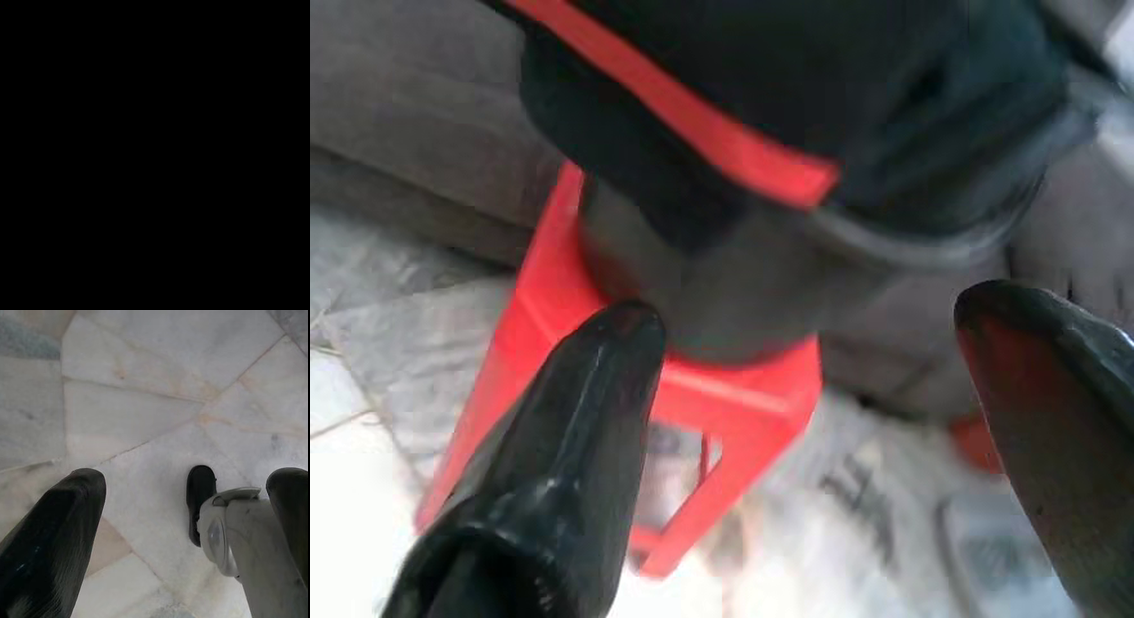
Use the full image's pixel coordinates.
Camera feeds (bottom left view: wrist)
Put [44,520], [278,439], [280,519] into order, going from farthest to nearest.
[278,439]
[280,519]
[44,520]

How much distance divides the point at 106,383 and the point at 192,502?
346 mm

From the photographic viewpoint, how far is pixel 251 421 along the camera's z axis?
618mm

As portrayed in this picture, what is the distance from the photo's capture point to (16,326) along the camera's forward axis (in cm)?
62.9

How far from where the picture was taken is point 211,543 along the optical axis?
332 millimetres

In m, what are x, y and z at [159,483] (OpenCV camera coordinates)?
(0.014, 0.046, 0.628)

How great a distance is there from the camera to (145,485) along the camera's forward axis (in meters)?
0.629

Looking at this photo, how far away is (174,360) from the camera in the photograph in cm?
61.8

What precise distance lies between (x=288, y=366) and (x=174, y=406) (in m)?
0.296

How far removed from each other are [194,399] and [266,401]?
6.93 inches

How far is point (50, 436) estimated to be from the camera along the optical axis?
632 millimetres

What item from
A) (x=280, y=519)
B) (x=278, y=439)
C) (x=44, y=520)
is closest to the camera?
(x=44, y=520)

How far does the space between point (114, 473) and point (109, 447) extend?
0.209ft

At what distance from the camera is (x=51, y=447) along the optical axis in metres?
0.632

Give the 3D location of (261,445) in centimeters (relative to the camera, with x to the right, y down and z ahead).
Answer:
(26.3, -4.5, 61.9)

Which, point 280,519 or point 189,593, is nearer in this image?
point 280,519

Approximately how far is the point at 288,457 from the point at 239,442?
13.0cm

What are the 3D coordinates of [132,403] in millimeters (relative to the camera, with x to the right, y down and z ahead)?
(-50, -143, 624)

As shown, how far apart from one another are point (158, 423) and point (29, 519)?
0.571 metres

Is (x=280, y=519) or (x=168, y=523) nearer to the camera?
(x=280, y=519)

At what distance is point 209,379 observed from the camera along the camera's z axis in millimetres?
616

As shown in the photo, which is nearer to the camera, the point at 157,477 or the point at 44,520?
the point at 44,520

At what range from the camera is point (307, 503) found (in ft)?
0.237
